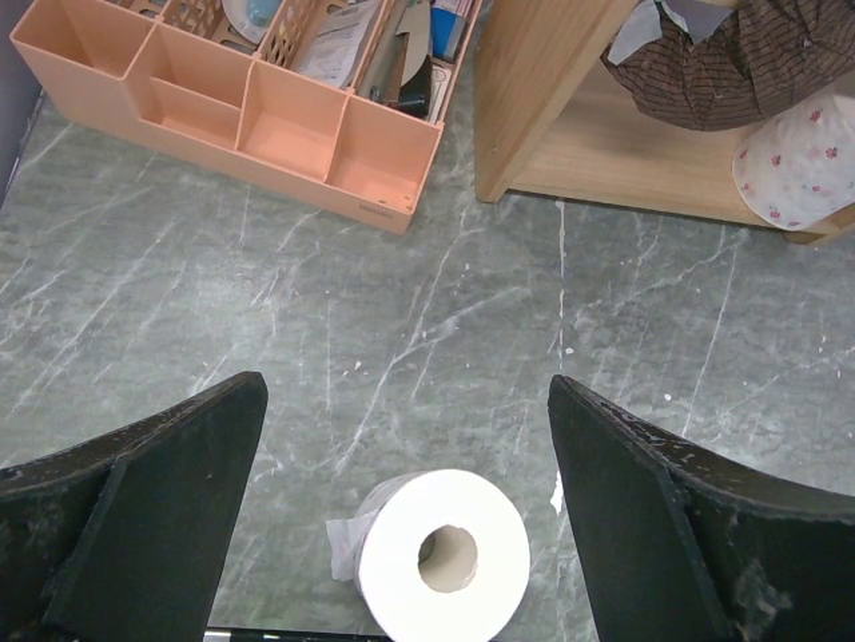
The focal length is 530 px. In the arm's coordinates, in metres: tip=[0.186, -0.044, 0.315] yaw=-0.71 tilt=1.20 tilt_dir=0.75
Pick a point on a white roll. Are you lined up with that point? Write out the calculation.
White roll: at (410, 578)
Where the gripper would land if lowered straight down: (340, 459)
Gap right in the picture ≈ 0.037 m
Gap up in the picture ≈ -0.077 m
Picture right, in the arm's axes = (cos(yaw), sin(yaw)) = (cos(-0.71), sin(-0.71)) = (0.758, -0.652)
Picture up, in the arm's axes = (-sin(yaw), cos(yaw)) = (0.652, 0.758)
Move = gap right * picture right + gap up * picture up = 0.037 * (0.758, -0.652) + (-0.077) * (0.652, 0.758) = (-0.022, -0.082) m
Goal = tip + move = (0.186, -0.044) + (-0.022, -0.082) = (0.164, -0.126) m
Distance to move = sqrt((-0.022)^2 + (-0.082)^2) = 0.085 m
Lined up (within 0.02 m)? 0.085 >= 0.02, so no
